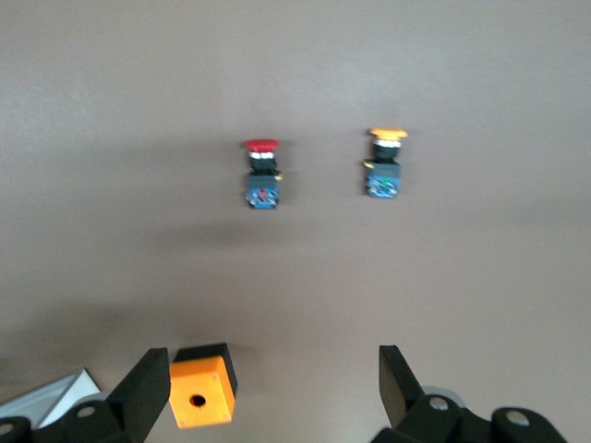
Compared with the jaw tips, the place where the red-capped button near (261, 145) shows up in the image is higher.
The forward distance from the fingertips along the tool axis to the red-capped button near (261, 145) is 0.244 m.
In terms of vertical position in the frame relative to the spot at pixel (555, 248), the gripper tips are further down.
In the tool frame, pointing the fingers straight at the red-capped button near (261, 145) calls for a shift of 0.026 m left and 0.118 m up.
